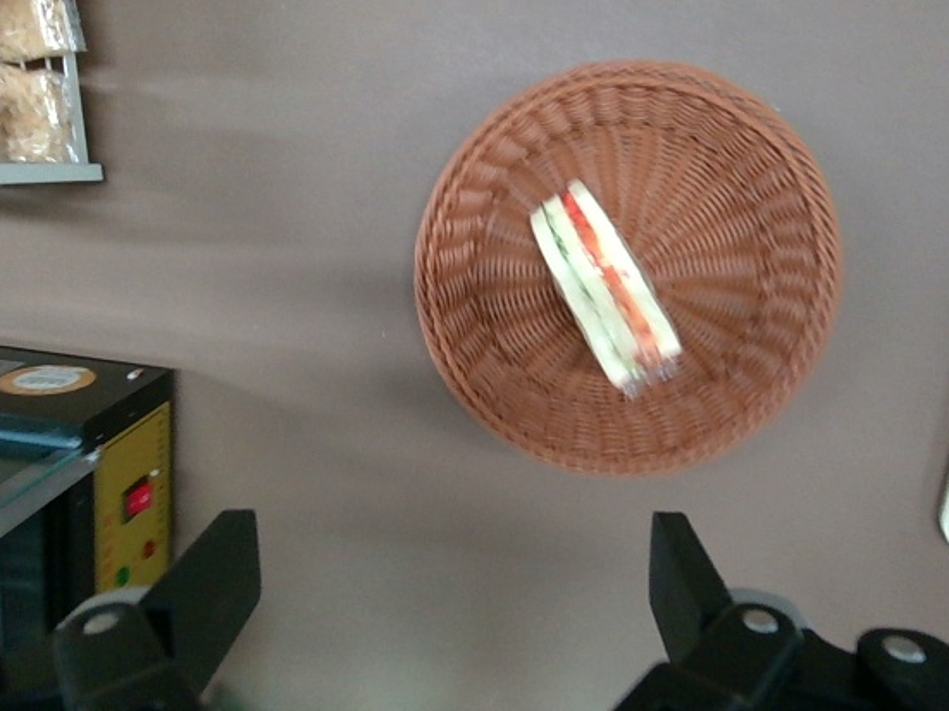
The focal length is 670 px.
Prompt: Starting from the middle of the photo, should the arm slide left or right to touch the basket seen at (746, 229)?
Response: right

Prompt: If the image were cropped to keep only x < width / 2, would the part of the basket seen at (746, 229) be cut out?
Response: yes

